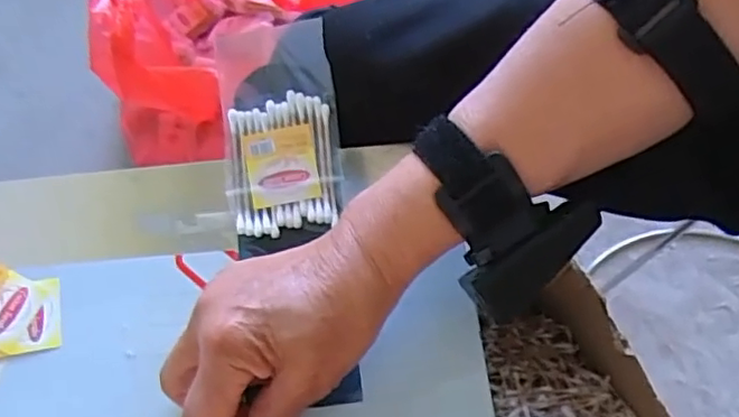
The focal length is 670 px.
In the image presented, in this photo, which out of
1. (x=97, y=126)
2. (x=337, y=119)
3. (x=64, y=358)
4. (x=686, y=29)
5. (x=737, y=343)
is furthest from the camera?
(x=97, y=126)

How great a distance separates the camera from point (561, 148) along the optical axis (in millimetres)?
296

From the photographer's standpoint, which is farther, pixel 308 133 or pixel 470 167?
pixel 308 133

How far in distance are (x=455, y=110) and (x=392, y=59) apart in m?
0.079

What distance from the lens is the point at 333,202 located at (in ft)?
1.240

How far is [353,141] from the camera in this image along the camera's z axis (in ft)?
1.307

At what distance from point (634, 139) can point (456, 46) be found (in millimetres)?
119

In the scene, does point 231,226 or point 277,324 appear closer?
point 277,324

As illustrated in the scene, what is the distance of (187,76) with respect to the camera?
2.188ft

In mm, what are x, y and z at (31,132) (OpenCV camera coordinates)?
(-483, -108, 931)

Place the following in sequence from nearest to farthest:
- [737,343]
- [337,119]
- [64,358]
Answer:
[64,358], [337,119], [737,343]

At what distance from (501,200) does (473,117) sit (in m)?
0.039

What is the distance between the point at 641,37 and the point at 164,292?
0.263 metres

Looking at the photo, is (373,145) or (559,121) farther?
(373,145)

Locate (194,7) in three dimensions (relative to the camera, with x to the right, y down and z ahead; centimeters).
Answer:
(-22.6, -25.8, 85.2)

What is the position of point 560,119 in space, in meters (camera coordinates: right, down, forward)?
(0.080, -0.038, 0.290)

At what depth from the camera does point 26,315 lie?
35.4 cm

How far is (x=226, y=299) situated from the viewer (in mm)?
291

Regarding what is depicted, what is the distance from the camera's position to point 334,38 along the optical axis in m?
0.383

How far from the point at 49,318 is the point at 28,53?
2.572 ft

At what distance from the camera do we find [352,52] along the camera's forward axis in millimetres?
381

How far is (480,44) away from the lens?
1.243 ft

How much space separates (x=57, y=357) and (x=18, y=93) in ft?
2.416
